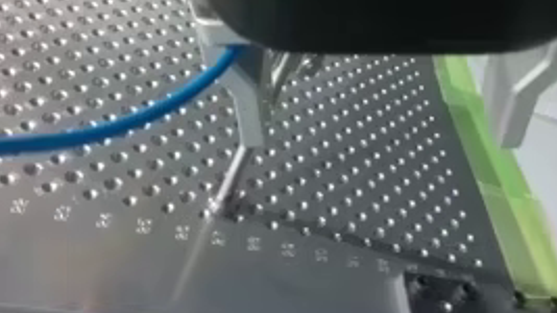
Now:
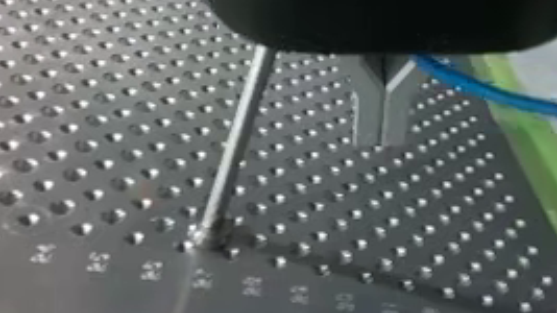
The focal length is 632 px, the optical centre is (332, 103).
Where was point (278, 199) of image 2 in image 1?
[271, 175]
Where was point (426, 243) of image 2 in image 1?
[382, 209]
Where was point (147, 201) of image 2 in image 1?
[174, 178]
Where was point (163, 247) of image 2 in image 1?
[190, 214]
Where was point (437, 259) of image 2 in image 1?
[389, 222]
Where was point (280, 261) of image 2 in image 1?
[274, 225]
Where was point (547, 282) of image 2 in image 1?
[470, 239]
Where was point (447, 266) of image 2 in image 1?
[397, 227]
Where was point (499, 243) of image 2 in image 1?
[438, 208]
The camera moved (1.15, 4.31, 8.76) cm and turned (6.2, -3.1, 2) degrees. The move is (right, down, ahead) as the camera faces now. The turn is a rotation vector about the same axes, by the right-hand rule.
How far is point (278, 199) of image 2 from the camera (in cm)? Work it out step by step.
In image 1: (271, 175)
Lens distortion: small
Corrected for the turn = (271, 175) rotated by (-6.2, 3.1, -2) degrees = (308, 247)
Disparity in y = 247 - 199 = 48 px
Pixels from centre = 247 - 103 = 144 px
Depth = (focal length · move down - pixels from centre · move ahead) / disparity = (632 · 4.31 - 144 · 8.76) / 48 = (2723.92 - 1261.44) / 48 = 1462.48 / 48 = 30.5 cm
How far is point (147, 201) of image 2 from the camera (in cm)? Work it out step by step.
In image 1: (174, 178)
Lens distortion: small
Corrected for the turn = (174, 178) rotated by (-6.2, 3.1, -2) degrees = (211, 252)
Disparity in x = 211 - 147 = 64 px
Pixels from centre = 211 - 332 = -121 px
Depth = (focal length · move right - pixels from centre · move ahead) / disparity = (632 · 1.15 - (-121) · 8.76) / 64 = (726.8 - (-1059.96)) / 64 = 1786.76 / 64 = 27.9 cm
